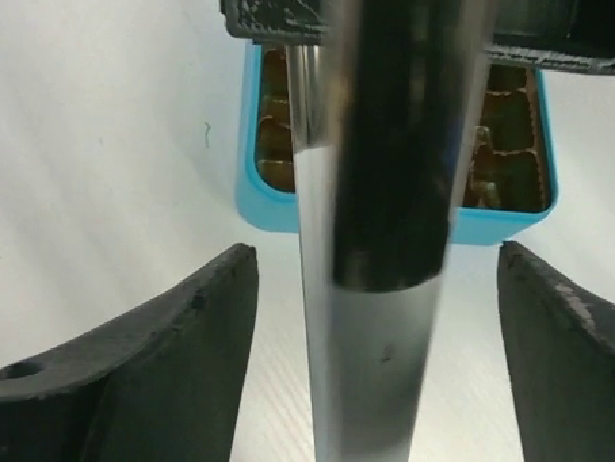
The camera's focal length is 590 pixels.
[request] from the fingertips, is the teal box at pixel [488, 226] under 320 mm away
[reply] Yes
